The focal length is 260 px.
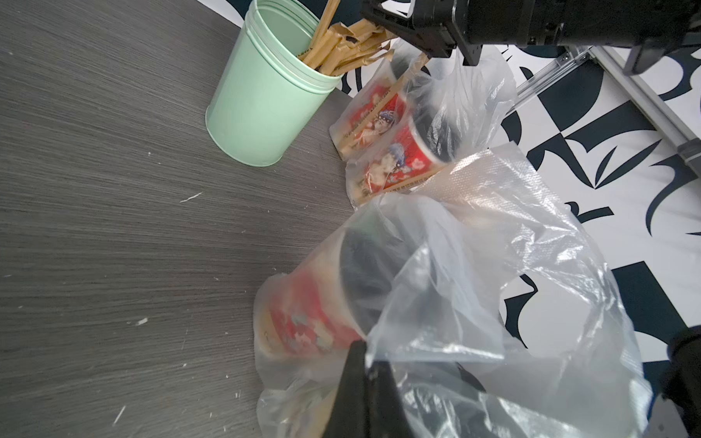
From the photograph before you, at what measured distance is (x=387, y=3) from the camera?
232 millimetres

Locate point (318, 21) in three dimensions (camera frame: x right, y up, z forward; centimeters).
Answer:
(-3.7, 21.4, 29.6)

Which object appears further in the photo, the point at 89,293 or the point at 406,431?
the point at 89,293

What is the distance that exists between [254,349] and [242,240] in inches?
4.18

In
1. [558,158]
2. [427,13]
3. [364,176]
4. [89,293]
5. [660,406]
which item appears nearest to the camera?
[427,13]

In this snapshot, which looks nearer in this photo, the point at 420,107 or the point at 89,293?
the point at 89,293

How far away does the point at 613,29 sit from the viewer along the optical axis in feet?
0.472

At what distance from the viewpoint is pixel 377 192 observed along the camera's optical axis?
398mm

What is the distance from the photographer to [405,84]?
0.339 m

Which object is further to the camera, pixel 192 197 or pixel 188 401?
pixel 192 197

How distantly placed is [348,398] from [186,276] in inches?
9.09

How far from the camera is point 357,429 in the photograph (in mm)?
62

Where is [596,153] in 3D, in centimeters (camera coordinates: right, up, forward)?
(58.4, 14.6, 58.4)

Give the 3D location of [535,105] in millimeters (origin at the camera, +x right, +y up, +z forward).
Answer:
(517, 298, 692)

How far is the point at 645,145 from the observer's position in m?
0.524

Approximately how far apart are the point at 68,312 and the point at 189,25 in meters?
0.375

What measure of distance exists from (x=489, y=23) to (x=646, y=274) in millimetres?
649

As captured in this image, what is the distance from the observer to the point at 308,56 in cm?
23.6

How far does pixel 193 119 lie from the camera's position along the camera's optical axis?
317 millimetres

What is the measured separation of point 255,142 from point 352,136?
166 mm

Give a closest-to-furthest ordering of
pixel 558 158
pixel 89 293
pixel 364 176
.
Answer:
pixel 89 293
pixel 364 176
pixel 558 158

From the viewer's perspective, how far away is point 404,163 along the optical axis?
35.9 centimetres

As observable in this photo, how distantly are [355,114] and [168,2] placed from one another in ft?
0.983
